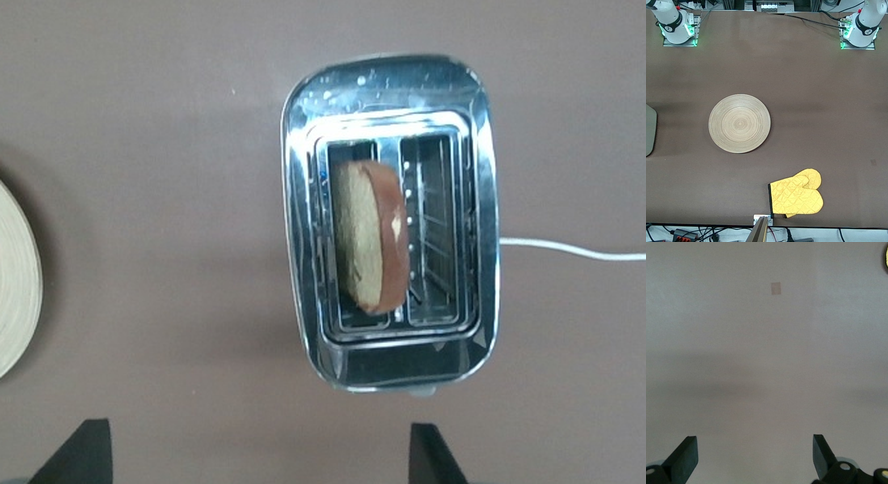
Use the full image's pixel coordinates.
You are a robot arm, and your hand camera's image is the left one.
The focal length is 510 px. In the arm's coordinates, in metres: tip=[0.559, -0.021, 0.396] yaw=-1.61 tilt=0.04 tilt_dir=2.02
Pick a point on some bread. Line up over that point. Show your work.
Bread: at (368, 236)
Spot straight below the gripper: (292, 290)
Gap right in the picture ≈ 0.053 m
Gap up in the picture ≈ 0.046 m
Picture right, in the arm's axes = (cos(yaw), sin(yaw)) = (cos(-1.61), sin(-1.61)) = (-0.039, -0.999)
Picture up, in the arm's axes = (-sin(yaw), cos(yaw)) = (0.999, -0.039)
Move = gap right * picture right + gap up * picture up = 0.053 * (-0.039, -0.999) + 0.046 * (0.999, -0.039) = (0.044, -0.055) m
Target = tip + move = (0.559, -0.021) + (0.044, -0.055) = (0.603, -0.076) m
Distance to move = sqrt(0.044^2 + (-0.055)^2) = 0.070 m
Lined up already (within 0.02 m)? 0.070 >= 0.02, so no
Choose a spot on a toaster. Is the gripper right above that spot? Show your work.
Toaster: at (391, 91)
Spot straight below the gripper: (292, 290)
Gap right in the picture ≈ 0.070 m
Gap up in the picture ≈ 0.143 m
Picture right, in the arm's axes = (cos(yaw), sin(yaw)) = (cos(-1.61), sin(-1.61)) = (-0.039, -0.999)
Picture up, in the arm's axes = (-sin(yaw), cos(yaw)) = (0.999, -0.039)
Move = gap right * picture right + gap up * picture up = 0.070 * (-0.039, -0.999) + 0.143 * (0.999, -0.039) = (0.140, -0.076) m
Target = tip + move = (0.559, -0.021) + (0.140, -0.076) = (0.699, -0.097) m
Distance to move = sqrt(0.140^2 + (-0.076)^2) = 0.159 m
Lined up (within 0.02 m)? 0.159 >= 0.02, so no
